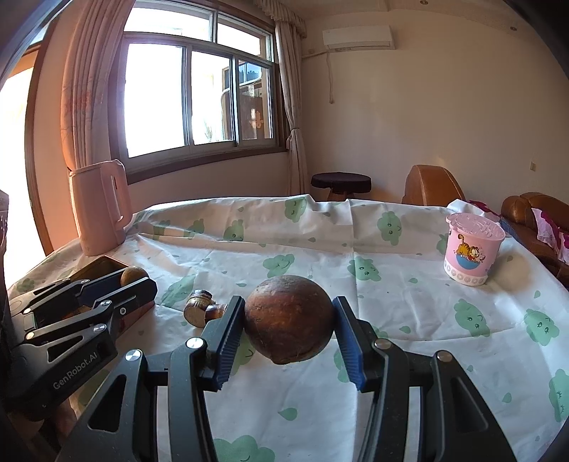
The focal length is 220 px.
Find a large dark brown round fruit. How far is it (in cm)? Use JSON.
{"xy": [289, 313], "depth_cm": 9.4}
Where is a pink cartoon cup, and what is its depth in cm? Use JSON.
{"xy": [461, 257], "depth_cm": 23.5}
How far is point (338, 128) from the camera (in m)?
2.165
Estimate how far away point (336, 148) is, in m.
2.270
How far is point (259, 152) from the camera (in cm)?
191.6
